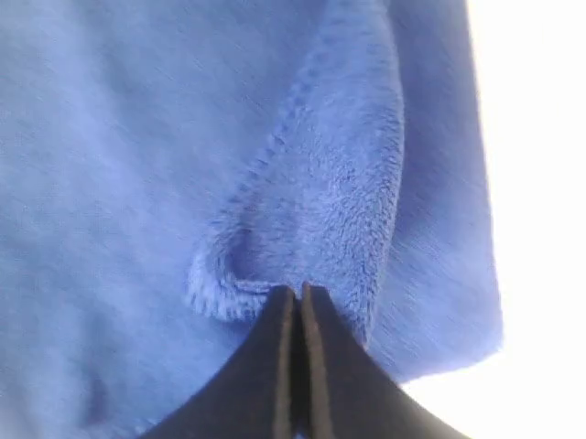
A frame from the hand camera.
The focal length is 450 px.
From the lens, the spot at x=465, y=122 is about 15.2 centimetres away.
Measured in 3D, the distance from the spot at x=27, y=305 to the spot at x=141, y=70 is 8.5 centimetres.
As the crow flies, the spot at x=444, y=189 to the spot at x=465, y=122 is 2.4 centimetres.
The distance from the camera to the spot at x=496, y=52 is 15.9 centimetres.
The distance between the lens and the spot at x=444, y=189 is 15.3 centimetres.
